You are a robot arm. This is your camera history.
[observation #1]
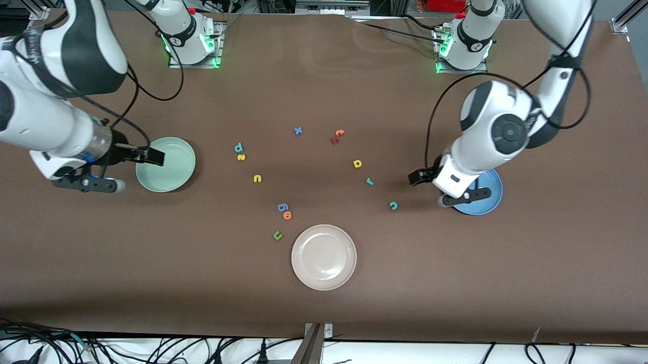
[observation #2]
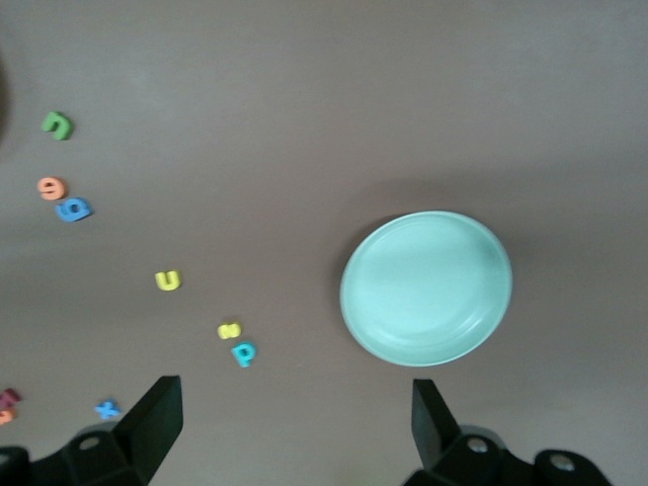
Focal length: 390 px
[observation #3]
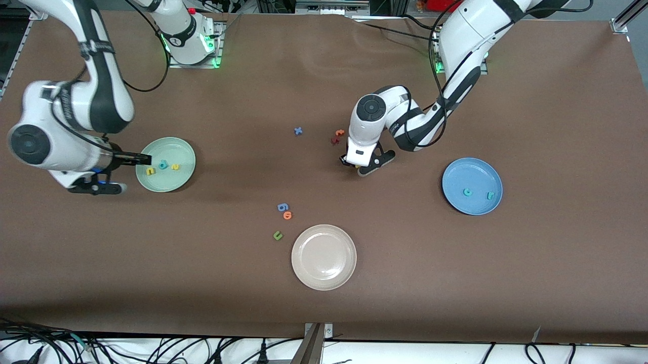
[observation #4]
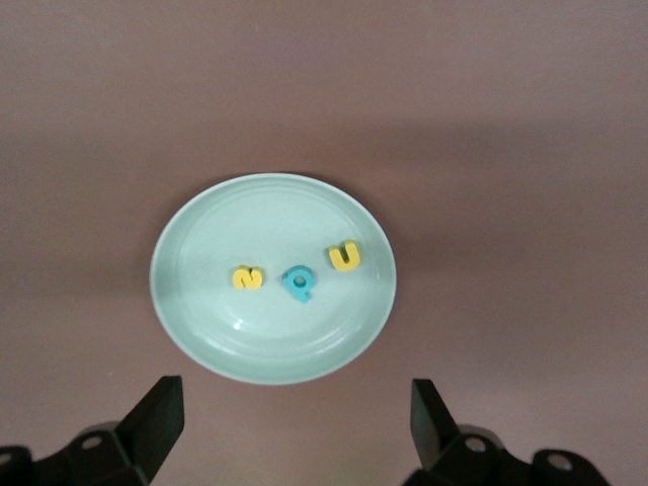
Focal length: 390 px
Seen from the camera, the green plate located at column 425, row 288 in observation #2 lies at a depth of 18.9 inches.
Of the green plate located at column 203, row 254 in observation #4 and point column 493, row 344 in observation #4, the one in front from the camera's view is the green plate located at column 203, row 254 in observation #4.
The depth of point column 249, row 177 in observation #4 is 11.2 inches.
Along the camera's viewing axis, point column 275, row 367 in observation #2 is 20.5 inches out.
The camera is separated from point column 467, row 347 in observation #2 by 19.2 inches.
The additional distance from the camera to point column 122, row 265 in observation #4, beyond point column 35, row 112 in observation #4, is 2.1 inches.
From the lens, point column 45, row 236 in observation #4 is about 12.2 inches away.
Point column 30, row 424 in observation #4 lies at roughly 15.3 inches from the camera.
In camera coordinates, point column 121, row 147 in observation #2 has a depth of 17.2 inches.
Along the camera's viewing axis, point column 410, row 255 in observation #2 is 18.4 inches out.
